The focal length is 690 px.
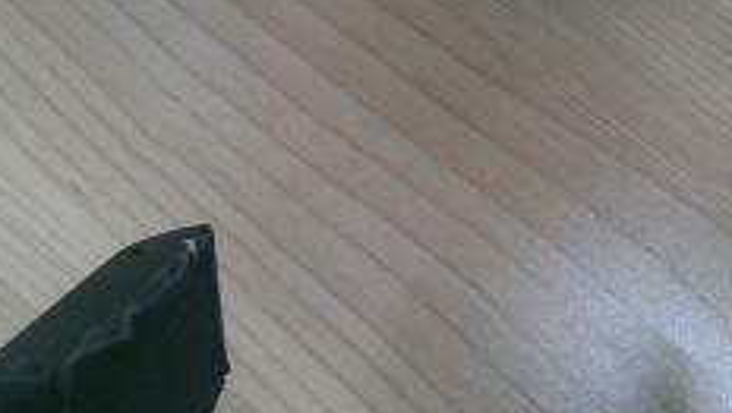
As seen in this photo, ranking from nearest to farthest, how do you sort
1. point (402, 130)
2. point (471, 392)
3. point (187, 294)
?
point (187, 294) → point (471, 392) → point (402, 130)

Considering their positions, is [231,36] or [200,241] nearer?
[200,241]

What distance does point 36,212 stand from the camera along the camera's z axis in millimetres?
150

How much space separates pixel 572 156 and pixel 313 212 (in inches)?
2.15

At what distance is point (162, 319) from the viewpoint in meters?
0.079

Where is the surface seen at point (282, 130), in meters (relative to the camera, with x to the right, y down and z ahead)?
(-0.017, -0.016, 0.150)

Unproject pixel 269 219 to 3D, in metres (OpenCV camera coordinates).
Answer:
(-0.019, 0.003, 0.142)

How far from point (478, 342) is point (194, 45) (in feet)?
0.302

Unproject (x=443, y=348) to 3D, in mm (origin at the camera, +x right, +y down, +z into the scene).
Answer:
(15, 27, 128)

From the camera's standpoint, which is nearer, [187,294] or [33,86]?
[187,294]

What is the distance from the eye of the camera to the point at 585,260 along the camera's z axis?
130mm

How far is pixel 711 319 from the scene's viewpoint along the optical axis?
0.123 metres

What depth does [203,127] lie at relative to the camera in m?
0.153

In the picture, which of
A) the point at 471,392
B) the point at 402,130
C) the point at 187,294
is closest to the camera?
the point at 187,294

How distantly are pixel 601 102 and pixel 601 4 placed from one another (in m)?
0.026

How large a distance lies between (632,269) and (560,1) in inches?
2.55

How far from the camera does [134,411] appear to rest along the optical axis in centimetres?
7.3

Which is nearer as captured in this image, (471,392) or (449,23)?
(471,392)

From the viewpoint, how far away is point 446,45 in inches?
6.02

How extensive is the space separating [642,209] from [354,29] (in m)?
0.075

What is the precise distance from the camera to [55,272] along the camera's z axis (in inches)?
5.67

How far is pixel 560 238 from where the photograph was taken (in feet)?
0.436
